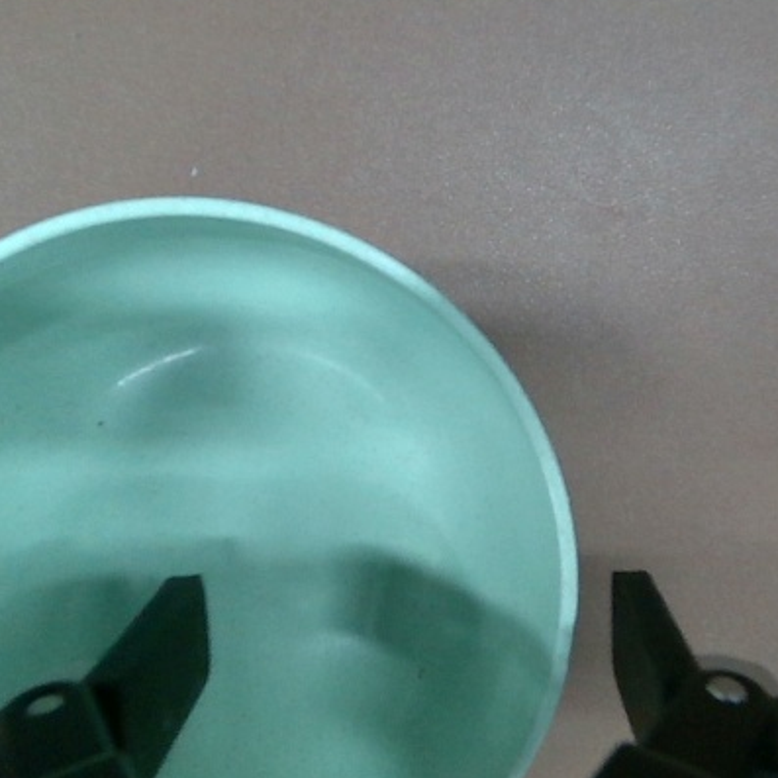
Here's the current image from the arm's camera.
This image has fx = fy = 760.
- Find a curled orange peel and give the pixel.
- no curled orange peel in this image
